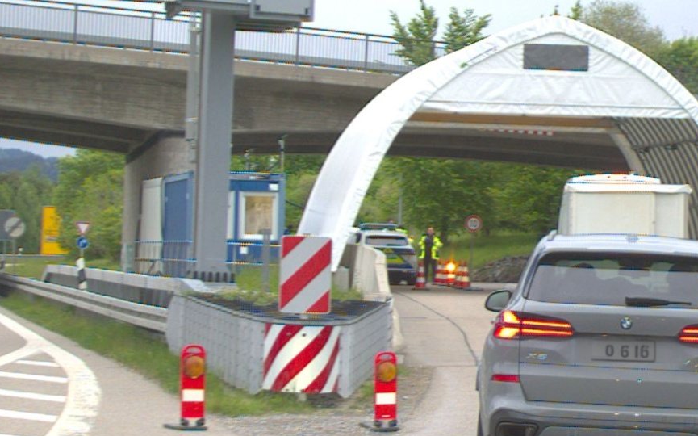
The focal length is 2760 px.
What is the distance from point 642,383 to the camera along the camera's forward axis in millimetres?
17335

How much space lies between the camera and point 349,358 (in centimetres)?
2747

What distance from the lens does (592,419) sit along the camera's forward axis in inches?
683

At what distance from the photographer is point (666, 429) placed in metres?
17.3

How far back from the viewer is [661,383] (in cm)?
1733

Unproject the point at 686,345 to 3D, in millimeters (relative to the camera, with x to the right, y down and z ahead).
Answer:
(2122, 801, 17349)

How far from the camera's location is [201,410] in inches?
1065

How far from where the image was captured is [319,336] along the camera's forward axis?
90.0 ft

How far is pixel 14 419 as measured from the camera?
24917 millimetres

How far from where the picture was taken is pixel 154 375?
3331 cm
